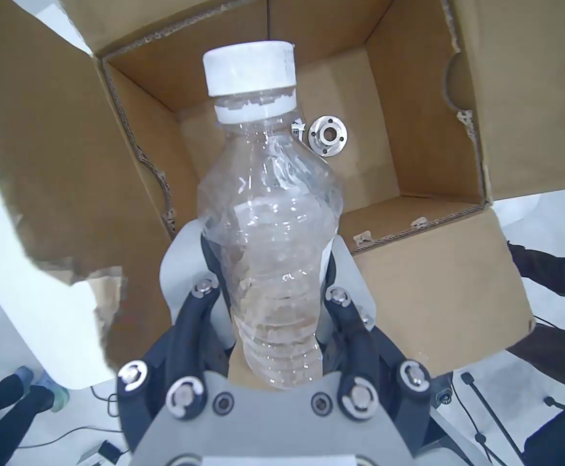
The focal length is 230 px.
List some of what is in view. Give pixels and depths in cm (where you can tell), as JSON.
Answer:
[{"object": "round metal flange", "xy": [330, 136], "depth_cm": 34.5}, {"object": "box floor", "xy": [375, 103], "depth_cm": 34.4}, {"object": "clear plastic bottle", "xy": [269, 215]}]

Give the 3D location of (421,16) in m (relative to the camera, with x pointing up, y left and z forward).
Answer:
(0.206, -0.132, 0.211)

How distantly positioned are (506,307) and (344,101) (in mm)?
324

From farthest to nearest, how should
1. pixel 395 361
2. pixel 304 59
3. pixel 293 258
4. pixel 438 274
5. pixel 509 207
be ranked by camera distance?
pixel 509 207 > pixel 304 59 > pixel 438 274 > pixel 293 258 > pixel 395 361

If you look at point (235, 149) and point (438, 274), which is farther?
point (438, 274)

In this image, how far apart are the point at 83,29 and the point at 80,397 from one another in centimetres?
166.9

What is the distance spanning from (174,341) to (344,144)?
351 millimetres

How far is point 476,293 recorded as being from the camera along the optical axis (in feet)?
0.734

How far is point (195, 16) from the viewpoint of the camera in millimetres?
158

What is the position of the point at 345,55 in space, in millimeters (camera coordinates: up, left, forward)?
(253, -91, 330)

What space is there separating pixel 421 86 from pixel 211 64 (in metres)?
0.265

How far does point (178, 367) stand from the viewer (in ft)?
0.207

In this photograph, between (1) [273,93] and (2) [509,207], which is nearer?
(1) [273,93]

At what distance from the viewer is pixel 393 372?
7.2cm

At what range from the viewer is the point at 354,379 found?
60 mm

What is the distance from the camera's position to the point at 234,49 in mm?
76

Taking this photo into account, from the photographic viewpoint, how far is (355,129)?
0.350 metres

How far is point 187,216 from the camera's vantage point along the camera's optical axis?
0.253m
